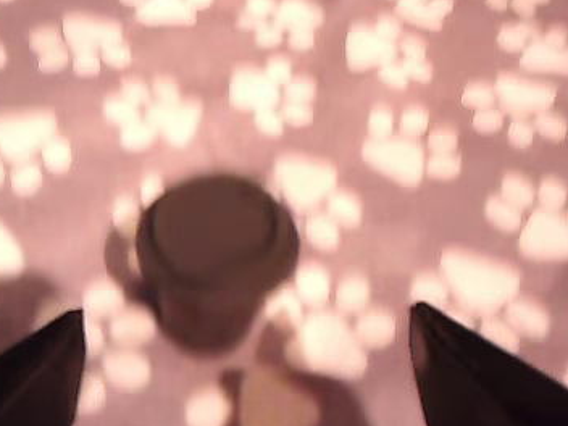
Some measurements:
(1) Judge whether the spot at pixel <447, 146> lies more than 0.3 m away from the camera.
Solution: no
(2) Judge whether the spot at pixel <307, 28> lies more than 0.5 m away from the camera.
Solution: no
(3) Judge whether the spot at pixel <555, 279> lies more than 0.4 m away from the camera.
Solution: no
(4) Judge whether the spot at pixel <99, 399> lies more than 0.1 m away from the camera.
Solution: yes
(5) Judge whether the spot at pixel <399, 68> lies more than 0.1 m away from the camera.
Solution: yes
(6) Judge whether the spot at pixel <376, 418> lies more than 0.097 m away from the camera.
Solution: yes
